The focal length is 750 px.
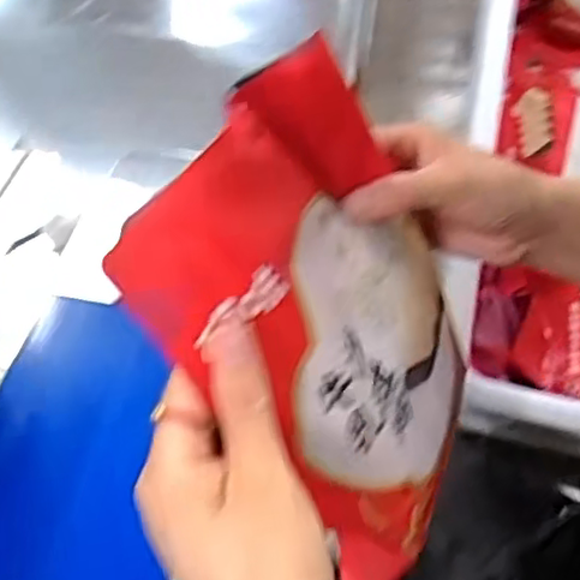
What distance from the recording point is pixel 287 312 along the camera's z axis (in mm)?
324

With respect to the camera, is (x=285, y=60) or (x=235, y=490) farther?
(x=285, y=60)

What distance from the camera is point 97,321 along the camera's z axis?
48.5cm

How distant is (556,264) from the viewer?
0.440m

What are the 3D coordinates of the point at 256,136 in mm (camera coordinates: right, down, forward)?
(-15, -67, 323)

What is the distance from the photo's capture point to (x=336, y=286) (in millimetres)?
365

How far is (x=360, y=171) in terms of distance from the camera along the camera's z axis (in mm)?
396

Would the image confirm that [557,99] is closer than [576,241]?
No

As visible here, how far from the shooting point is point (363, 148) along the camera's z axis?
1.289ft

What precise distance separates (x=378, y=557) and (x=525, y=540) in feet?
0.658

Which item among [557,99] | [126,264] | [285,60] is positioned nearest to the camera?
[126,264]

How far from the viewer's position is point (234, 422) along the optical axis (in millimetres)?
297

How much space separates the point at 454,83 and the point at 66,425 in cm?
196.3

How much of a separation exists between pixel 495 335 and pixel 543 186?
0.226m

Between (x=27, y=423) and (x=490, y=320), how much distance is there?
14.46 inches

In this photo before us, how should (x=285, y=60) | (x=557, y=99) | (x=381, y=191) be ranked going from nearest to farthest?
1. (x=285, y=60)
2. (x=381, y=191)
3. (x=557, y=99)

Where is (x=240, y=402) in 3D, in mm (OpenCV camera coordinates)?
(-20, 42, 299)

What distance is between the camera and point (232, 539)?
28.2 centimetres

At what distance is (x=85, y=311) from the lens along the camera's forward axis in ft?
1.592

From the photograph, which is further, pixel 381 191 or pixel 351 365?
pixel 381 191

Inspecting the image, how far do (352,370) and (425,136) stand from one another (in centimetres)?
14.8

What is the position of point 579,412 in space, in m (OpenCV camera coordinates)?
(0.192, 0.078, 0.558)
